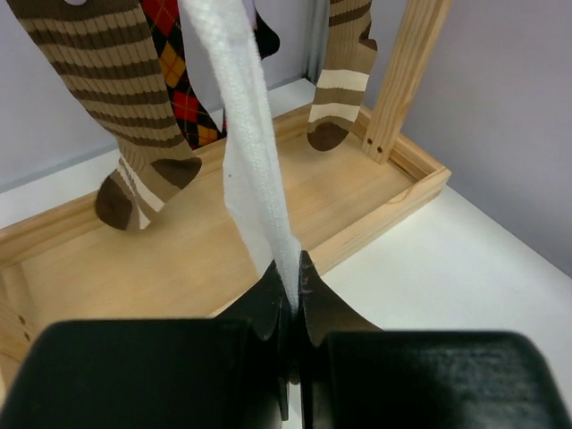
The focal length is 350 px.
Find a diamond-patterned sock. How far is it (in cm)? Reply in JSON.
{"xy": [199, 130], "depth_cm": 47.7}
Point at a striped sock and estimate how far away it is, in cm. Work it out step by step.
Location: (350, 53)
Opposite edges: (321, 71), (367, 79)
Apparent size = sqrt((367 - 321)**2 + (79 - 71)**2) = 47 px
Real size ~ 5.8 cm
Depth = focal length * real size / apparent size = 350 * 5.8 / 47 = 43.2 cm
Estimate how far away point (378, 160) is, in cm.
56.2
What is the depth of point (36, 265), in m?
0.411
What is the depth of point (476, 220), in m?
0.513
